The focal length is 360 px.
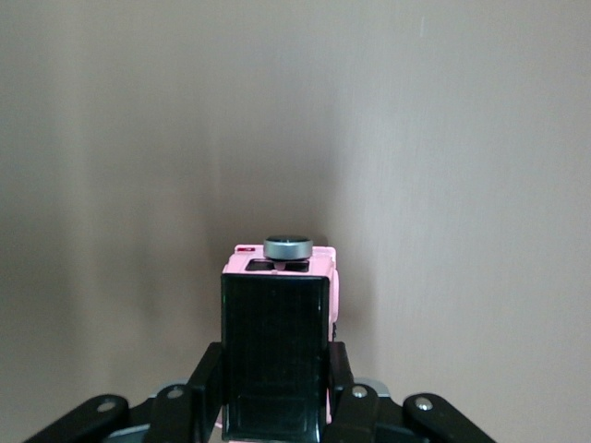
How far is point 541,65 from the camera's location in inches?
6.27

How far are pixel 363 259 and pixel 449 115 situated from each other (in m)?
0.077

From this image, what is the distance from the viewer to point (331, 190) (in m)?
0.169

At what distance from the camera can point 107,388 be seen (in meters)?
0.183

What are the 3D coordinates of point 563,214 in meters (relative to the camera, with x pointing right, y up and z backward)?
(0.123, 0.005, -0.165)

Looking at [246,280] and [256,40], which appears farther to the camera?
[256,40]

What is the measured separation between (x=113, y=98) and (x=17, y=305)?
0.116 metres

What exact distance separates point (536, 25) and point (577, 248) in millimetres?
103

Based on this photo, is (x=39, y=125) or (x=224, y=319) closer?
(x=224, y=319)

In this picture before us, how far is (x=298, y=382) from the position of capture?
13.2 centimetres

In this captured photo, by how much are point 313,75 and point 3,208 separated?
16.5 cm

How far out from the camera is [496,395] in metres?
0.175

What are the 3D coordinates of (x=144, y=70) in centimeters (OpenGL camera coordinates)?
(-7.2, 7.3, -16.7)

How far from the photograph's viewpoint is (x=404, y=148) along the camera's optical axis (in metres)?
0.165

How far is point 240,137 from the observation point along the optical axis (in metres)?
0.168

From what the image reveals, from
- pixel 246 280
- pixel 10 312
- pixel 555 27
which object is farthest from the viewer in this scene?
pixel 10 312

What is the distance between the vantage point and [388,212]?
0.169 m

